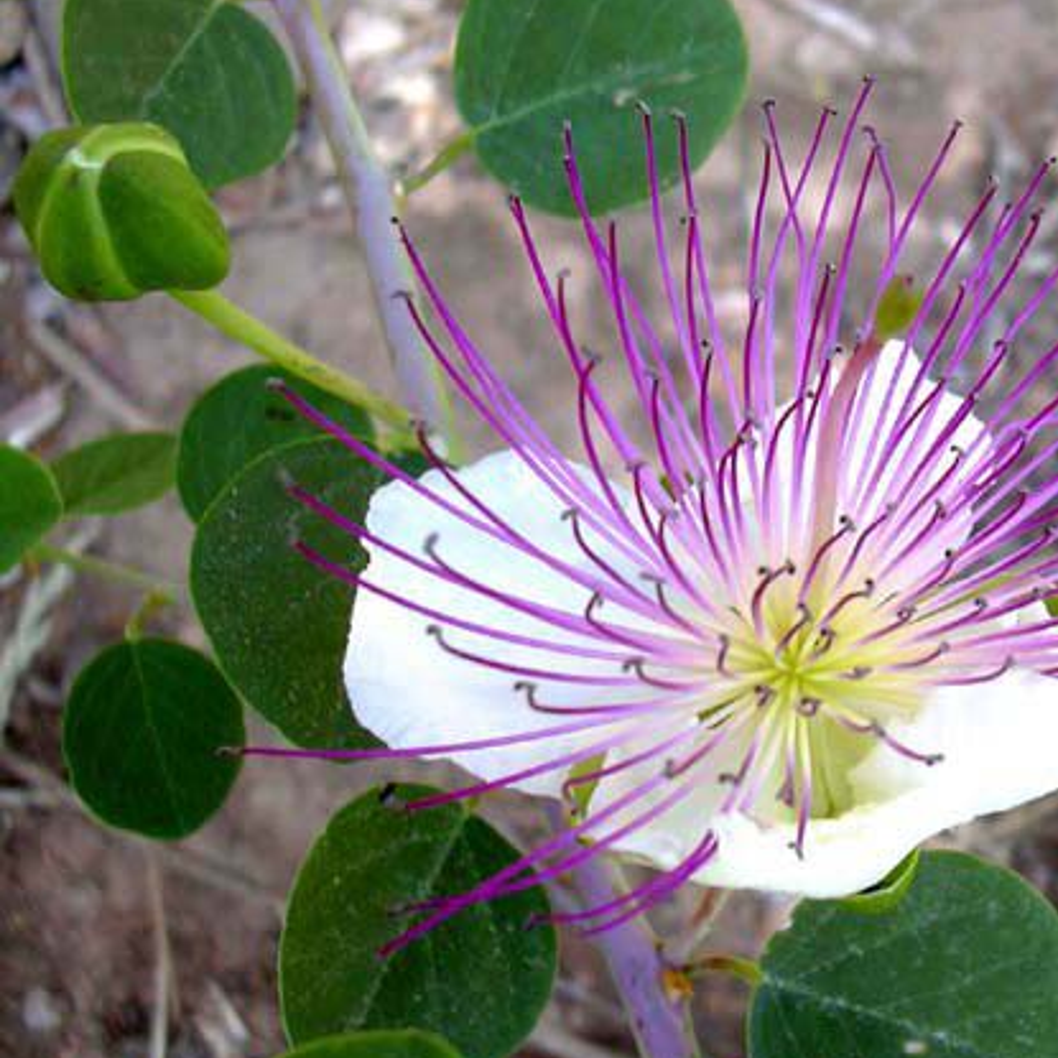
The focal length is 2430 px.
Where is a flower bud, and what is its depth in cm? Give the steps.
Pixel: (118, 215)
Endpoints: (21, 169), (228, 266)
Size in the image = sqrt((228 - 21)^2 + (266 - 169)^2) = 229 px
Real size ≈ 1.3 cm
Distance from the camera = focal length * real size / size in the image = 2430 * 1.3 / 229 = 13.8 cm
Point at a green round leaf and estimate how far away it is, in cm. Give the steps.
Pixel: (284, 590)
Endpoints: (279, 449), (291, 740)
Size in the image = sqrt((291 - 279)^2 + (740 - 449)^2) = 291 px
Real size ≈ 1.9 cm
Distance from the camera = focal length * real size / size in the image = 2430 * 1.9 / 291 = 15.9 cm
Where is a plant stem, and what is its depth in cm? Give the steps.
Pixel: (289, 355)
Endpoints: (172, 291), (409, 424)
Size in the image = sqrt((409 - 172)^2 + (424 - 291)^2) = 272 px
Real size ≈ 1.7 cm
Distance from the camera = focal length * real size / size in the image = 2430 * 1.7 / 272 = 15.2 cm
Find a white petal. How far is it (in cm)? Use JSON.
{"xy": [942, 796], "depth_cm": 13.8}
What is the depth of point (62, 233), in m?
0.14
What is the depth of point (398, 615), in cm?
14.7
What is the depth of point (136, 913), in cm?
23.3
